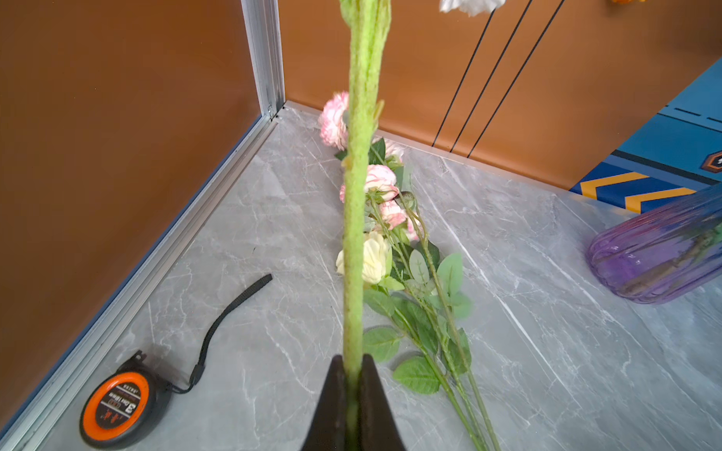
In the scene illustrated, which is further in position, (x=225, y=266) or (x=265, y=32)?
(x=265, y=32)

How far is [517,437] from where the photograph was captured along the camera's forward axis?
0.914ft

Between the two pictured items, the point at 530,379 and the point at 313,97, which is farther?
the point at 313,97

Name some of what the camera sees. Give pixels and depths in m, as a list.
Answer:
- orange tape measure (118, 408): 0.210 m

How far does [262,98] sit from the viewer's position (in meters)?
0.510

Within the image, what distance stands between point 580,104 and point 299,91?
19.05 inches

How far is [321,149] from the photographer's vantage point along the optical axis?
1.489ft

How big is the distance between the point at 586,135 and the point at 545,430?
0.416 m

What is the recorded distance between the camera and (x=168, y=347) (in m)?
0.268

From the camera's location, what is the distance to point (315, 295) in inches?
12.62

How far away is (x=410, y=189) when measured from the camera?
43.4cm

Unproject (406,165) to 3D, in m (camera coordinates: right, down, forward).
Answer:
(0.080, -0.101, 0.461)

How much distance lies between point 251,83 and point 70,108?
0.295m

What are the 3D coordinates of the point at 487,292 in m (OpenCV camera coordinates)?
(0.170, 0.084, 0.360)

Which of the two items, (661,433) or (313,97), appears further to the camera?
(313,97)

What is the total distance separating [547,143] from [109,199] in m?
0.650

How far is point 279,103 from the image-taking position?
0.533 metres

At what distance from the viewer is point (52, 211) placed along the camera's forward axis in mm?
233
